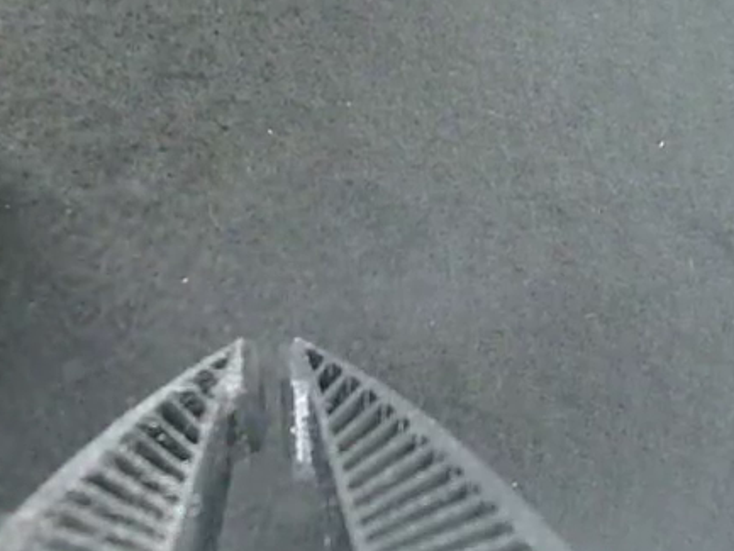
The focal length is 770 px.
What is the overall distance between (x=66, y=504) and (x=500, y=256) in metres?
0.131

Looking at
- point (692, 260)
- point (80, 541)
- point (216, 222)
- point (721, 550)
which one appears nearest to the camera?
point (80, 541)

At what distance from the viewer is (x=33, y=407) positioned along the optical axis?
5.88 inches

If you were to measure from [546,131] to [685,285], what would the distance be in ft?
0.185

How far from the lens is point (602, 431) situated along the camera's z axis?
194mm

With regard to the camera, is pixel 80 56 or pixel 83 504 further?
pixel 80 56

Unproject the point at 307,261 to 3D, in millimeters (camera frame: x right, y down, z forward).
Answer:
(-14, -3, 179)

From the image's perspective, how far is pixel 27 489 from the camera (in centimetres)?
14.5

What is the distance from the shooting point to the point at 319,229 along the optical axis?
0.183 meters

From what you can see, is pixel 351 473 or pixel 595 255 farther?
pixel 595 255

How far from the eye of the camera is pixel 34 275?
15.7 cm

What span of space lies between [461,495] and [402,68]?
0.443ft

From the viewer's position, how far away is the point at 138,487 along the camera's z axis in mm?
97

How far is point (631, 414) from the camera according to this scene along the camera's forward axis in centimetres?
19.8

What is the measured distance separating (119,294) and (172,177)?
30 mm

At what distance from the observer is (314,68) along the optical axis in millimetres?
196

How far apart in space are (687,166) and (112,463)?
0.624 ft

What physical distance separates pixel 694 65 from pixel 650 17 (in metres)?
0.020

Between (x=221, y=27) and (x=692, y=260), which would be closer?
(x=221, y=27)

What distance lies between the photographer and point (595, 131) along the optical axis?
22.3 centimetres

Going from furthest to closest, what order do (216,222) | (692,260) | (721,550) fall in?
(692,260), (721,550), (216,222)

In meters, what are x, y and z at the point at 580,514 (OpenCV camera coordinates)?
(0.050, 0.056, 0.185)

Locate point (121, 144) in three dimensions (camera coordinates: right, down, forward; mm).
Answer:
(-56, -30, 171)
